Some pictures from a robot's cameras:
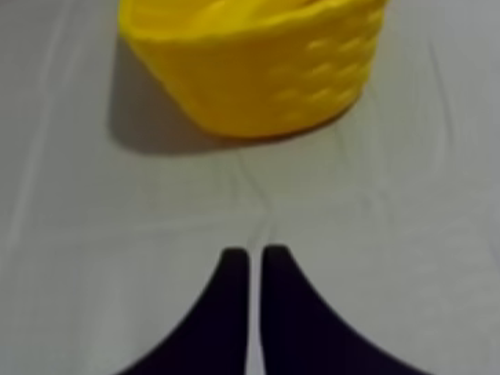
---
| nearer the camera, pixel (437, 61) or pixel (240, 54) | pixel (240, 54) |
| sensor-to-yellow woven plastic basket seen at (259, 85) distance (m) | 0.338 |
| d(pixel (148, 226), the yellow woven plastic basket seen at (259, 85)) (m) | 0.124 |
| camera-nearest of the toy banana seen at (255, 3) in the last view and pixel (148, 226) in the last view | pixel (148, 226) in the last view |
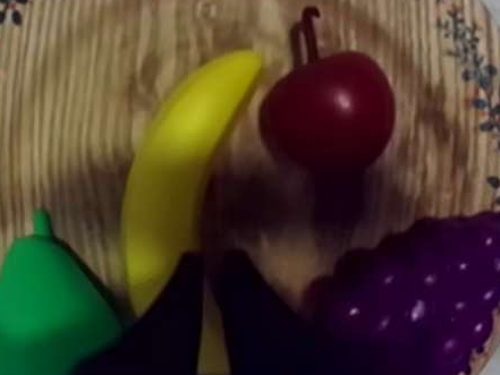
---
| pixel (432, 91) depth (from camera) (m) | 0.195 |
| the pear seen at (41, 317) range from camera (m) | 0.169 |
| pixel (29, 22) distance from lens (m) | 0.191 |
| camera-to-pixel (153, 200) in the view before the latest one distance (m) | 0.382 |
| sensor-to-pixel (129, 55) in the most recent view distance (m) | 0.199 |
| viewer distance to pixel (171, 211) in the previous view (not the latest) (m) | 0.372 |
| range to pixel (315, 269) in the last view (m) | 0.210 |
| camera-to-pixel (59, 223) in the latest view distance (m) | 0.207 |
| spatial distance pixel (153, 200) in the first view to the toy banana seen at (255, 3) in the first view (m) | 0.241 |
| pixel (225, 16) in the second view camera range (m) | 0.198 |
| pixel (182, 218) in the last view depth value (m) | 0.181 |
